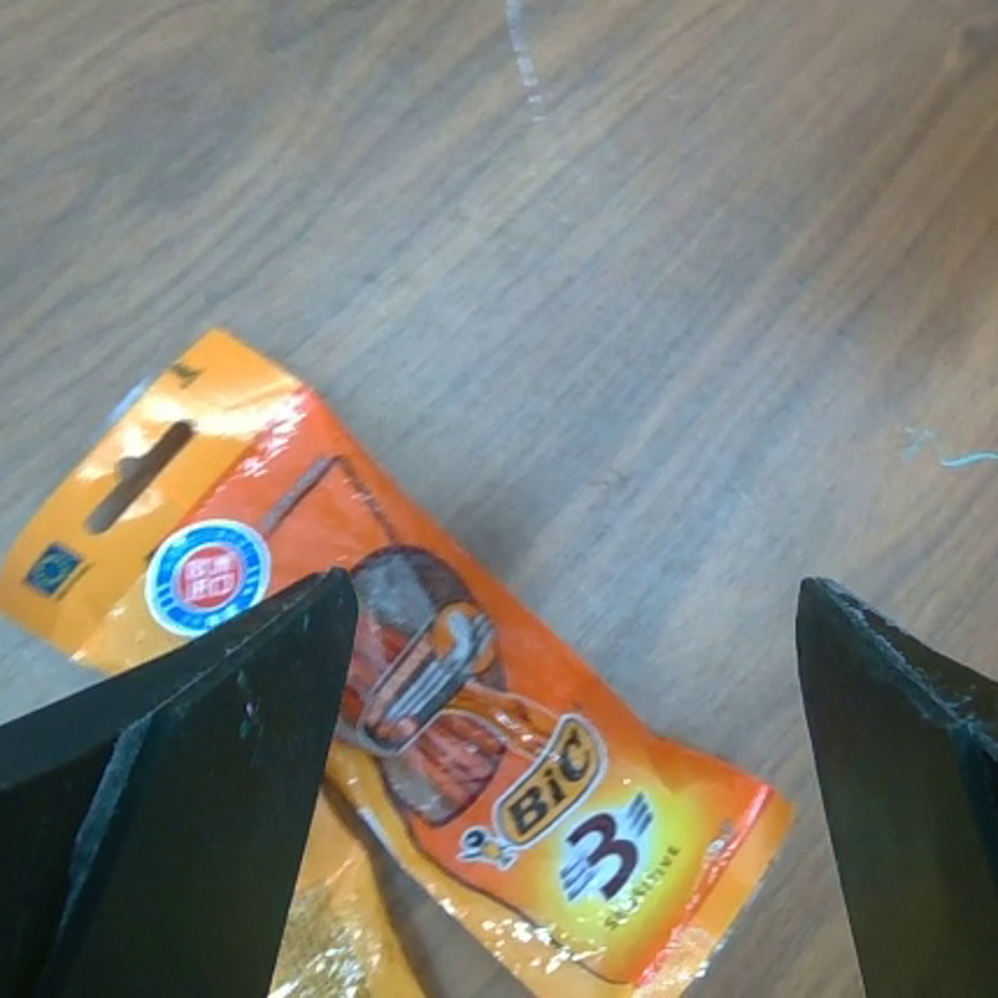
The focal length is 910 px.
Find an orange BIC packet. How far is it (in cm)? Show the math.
Pixel: (599, 847)
Edge pixels: (91, 453), (736, 915)
Apparent size = √((736 - 91)² + (915 - 453)²) = 793 px
Actual size ≈ 18.1 cm
Depth = focal length · actual size / apparent size = 910 · 18.1 / 793 = 20.8 cm
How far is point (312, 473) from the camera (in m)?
0.200
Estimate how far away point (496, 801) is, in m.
0.199
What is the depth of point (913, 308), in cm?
27.2
